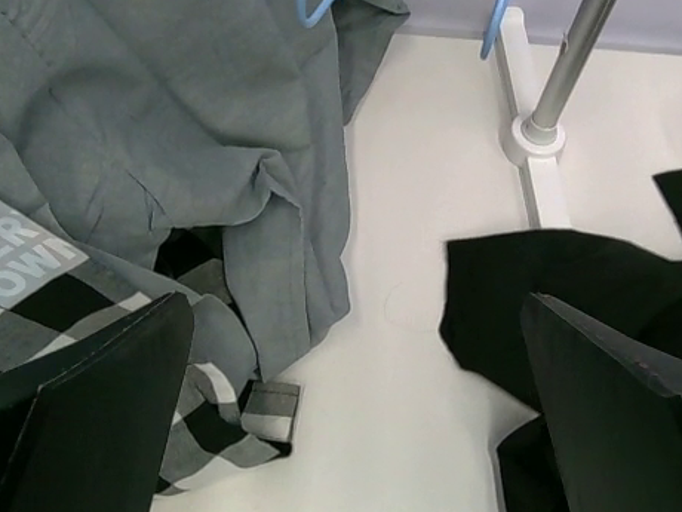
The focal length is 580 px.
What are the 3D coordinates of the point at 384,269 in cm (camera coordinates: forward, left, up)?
(51.9, -4.0, -1.2)

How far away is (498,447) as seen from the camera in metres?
0.446

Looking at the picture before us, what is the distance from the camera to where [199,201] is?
1.142ft

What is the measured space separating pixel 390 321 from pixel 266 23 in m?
0.257

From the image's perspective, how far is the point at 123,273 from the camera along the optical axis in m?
0.319

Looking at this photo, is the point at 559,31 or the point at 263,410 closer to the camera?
the point at 263,410

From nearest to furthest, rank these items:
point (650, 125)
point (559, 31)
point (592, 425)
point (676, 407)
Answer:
point (676, 407) < point (592, 425) < point (650, 125) < point (559, 31)

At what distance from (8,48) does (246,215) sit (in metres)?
0.175

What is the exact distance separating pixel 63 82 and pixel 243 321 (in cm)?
20.6

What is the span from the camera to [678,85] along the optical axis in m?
0.639

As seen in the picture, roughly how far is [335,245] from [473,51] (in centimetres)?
33.7

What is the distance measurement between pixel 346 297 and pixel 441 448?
138mm

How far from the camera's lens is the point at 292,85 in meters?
0.416

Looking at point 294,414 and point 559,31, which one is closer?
point 294,414

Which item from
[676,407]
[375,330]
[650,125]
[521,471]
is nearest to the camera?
[676,407]

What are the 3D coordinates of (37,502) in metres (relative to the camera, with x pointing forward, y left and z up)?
(0.083, 0.042, -0.034)

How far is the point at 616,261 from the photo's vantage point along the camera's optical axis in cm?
47.8

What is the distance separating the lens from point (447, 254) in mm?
527

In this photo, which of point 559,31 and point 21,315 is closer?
point 21,315

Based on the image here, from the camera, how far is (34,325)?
0.317m

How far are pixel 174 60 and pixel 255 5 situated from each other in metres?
0.063

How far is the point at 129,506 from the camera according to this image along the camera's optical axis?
11.4cm

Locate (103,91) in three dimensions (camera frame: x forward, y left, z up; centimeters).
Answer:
(30.7, 12.5, 8.7)
